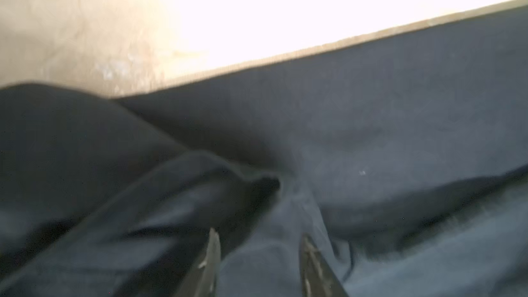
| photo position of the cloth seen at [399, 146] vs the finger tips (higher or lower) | Higher |
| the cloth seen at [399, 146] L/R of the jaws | Right |
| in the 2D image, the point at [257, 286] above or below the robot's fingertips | Below |
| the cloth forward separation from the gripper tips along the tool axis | 78 millimetres |
